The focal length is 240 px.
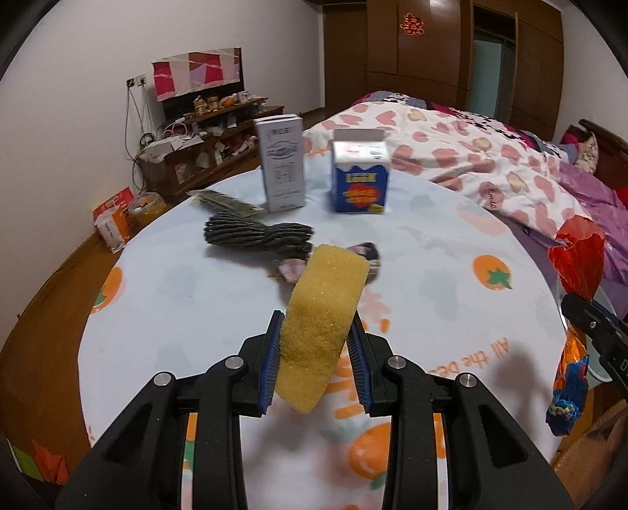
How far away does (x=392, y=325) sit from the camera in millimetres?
201

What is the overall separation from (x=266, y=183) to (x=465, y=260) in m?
0.27

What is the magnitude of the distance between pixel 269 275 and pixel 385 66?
11.141ft

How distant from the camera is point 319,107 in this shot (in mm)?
3562

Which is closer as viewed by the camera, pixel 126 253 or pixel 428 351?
pixel 428 351

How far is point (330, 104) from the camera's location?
3.53 m

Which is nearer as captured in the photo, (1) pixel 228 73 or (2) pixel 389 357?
(2) pixel 389 357

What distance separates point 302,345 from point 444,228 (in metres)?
0.27

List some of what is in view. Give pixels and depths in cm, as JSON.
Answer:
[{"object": "bench", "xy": [177, 283], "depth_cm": 23.7}, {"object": "yellow sponge", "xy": [324, 326], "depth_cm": 9.7}]

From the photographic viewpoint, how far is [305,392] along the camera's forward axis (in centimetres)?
9.3

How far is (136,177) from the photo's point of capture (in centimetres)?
144.7

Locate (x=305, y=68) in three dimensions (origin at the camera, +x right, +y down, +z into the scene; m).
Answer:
(-0.131, -2.814, 2.795)

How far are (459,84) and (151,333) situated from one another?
3406 millimetres

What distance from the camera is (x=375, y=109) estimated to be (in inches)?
40.07

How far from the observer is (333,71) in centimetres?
306.2

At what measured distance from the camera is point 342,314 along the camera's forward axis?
97 mm

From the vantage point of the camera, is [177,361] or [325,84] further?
[325,84]

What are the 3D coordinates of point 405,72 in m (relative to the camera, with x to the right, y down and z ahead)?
(1.161, -2.357, 2.247)
